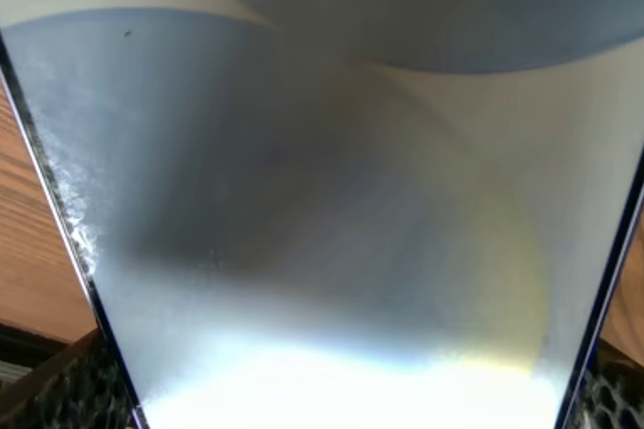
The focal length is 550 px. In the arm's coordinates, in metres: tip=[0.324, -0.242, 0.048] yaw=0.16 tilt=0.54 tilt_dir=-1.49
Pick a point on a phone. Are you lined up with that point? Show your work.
Phone: at (343, 58)
Going straight down, the gripper lands at: (352, 360)
Error right in the image ≈ -0.001 m
Error up in the image ≈ 0.055 m
Image right, in the arm's axes = (cos(yaw), sin(yaw)) = (cos(0.16), sin(0.16)) = (0.987, 0.159)
Image up, in the arm's axes = (-sin(yaw), cos(yaw)) = (-0.159, 0.987)
Move = error right × image right + error up × image up = -0.001 × (0.987, 0.159) + 0.055 × (-0.159, 0.987) = (-0.010, 0.054) m
New position = tip + move = (0.324, -0.242) + (-0.010, 0.054) = (0.314, -0.188) m
Length of the move = √((-0.010)² + 0.054²) = 0.055 m
Lined up (within 0.02 m)? 0.055 ≥ 0.02, so no
